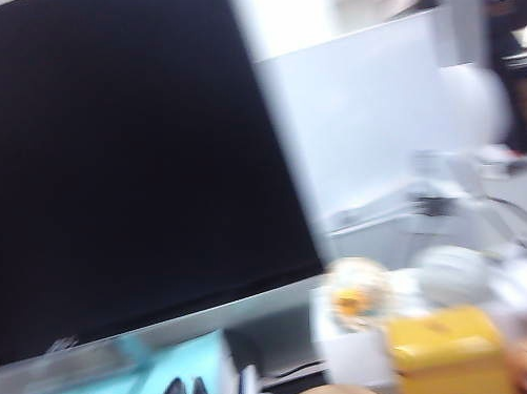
I need the monitor at the yellow container at (451, 368). Do I move it left or right in the picture?
Answer: right
The monitor remains still. In the picture, must the yellow container at (451, 368) travel down or up to get to it?
Answer: up
Hey, if I nudge the gripper 12cm forward, are the fingertips going to end up short of the yellow container at (451, 368)? (Y/N)
Answer: Y
Picture the gripper moving 10cm forward the way it points: would its fingertips end up short of the monitor? (Y/N)
Answer: Y
